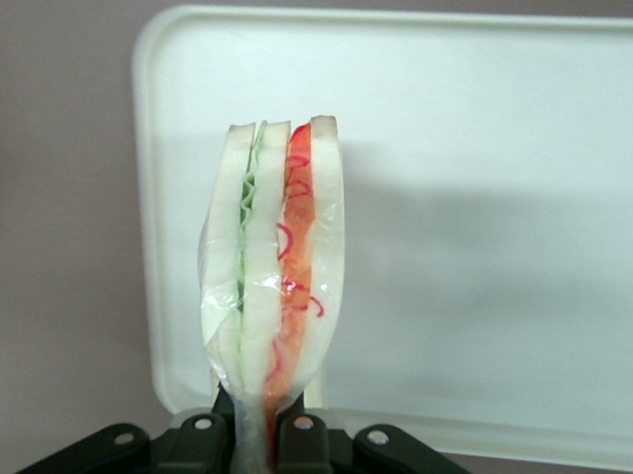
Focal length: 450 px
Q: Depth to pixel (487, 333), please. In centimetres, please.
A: 28.4 cm.
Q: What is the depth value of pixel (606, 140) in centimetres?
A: 24.8 cm.
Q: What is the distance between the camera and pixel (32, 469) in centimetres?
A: 9.5 cm.
